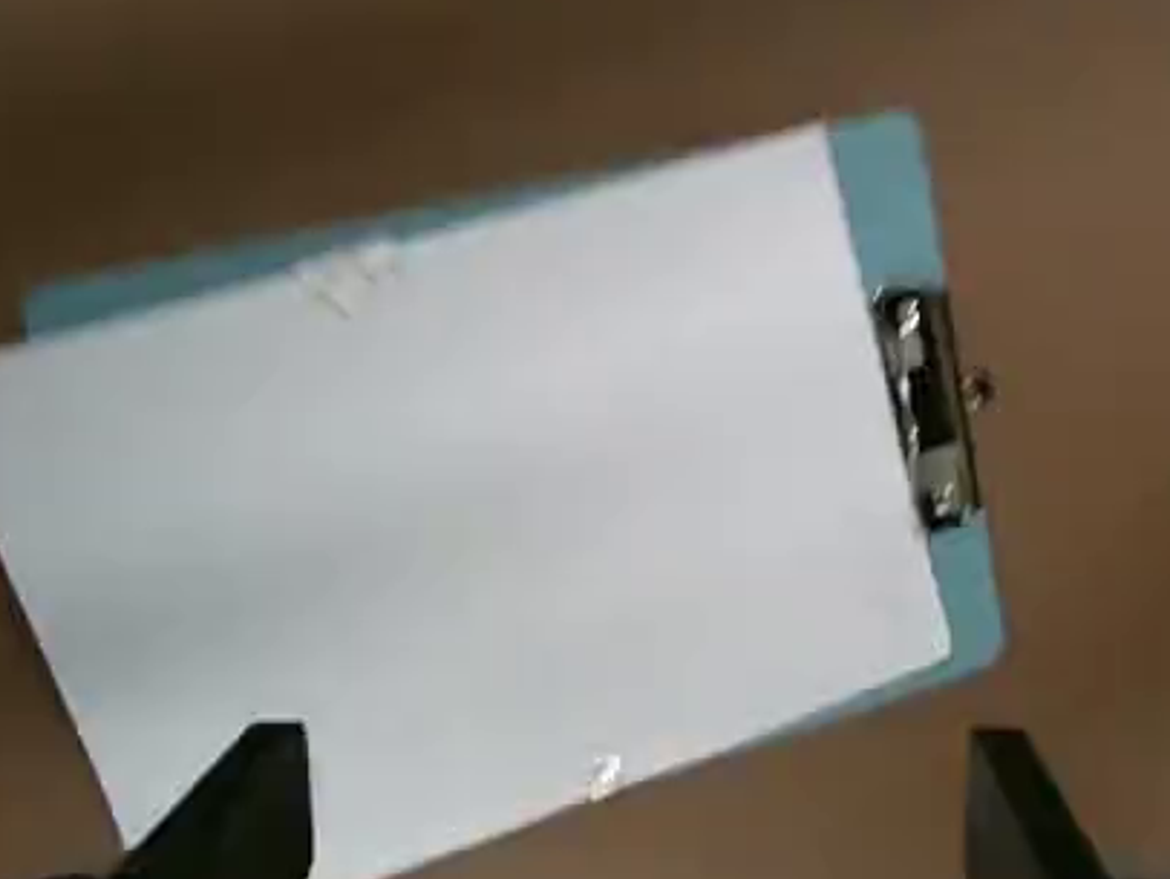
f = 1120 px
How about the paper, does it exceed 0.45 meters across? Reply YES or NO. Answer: NO
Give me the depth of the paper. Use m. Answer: The paper has a depth from the camera of 0.399 meters.
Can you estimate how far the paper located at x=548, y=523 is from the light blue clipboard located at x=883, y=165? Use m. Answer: The Euclidean distance from the light blue clipboard located at x=883, y=165 to the paper located at x=548, y=523 measures 0.179 meters.
